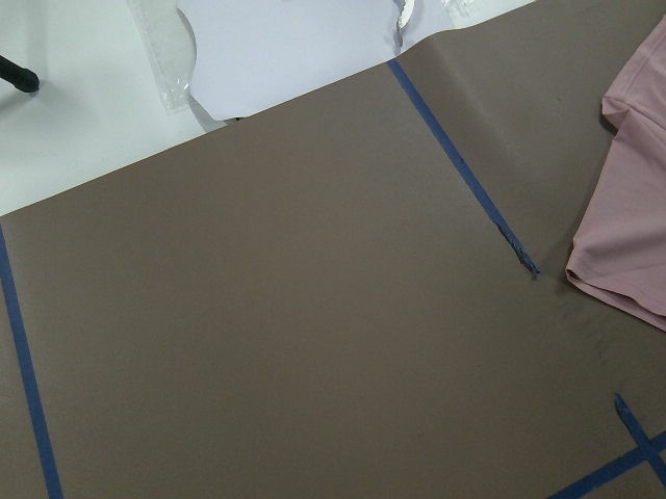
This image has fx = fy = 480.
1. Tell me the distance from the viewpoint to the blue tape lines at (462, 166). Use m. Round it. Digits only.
0.44
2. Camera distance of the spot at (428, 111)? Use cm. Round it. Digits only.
46
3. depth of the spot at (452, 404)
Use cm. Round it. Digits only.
37
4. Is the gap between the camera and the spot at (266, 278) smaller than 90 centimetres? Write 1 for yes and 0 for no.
1
